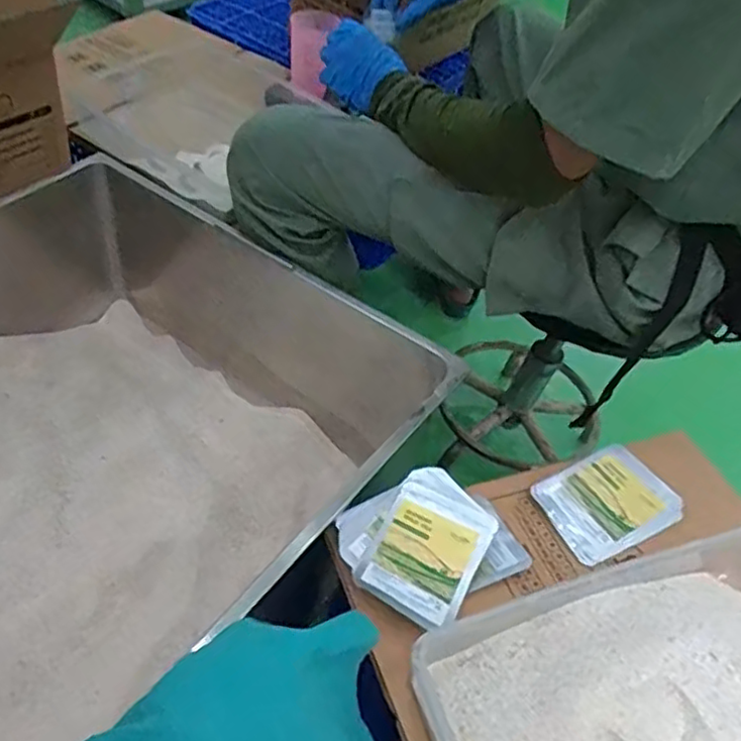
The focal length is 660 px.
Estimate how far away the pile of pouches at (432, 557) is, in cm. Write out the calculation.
Opposite edges: (361, 588), (487, 502)
Physical size ≈ 13.7 cm
Apparent size = √((487 - 361)² + (588 - 502)²) = 153 px
Depth = focal length · physical size / apparent size = 660 · 13.7 / 153 = 59.1 cm
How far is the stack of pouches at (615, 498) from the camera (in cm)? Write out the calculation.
Opposite edges: (556, 531), (660, 477)
Physical size ≈ 11.5 cm
Apparent size = √((660 - 556)² + (531 - 477)²) = 117 px
Depth = focal length · physical size / apparent size = 660 · 11.5 / 117 = 64.9 cm
